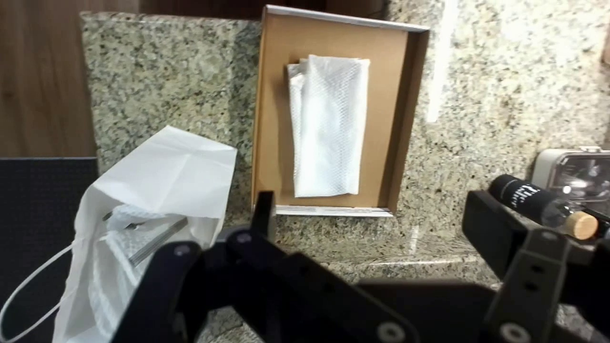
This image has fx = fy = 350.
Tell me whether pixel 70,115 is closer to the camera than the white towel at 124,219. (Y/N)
N

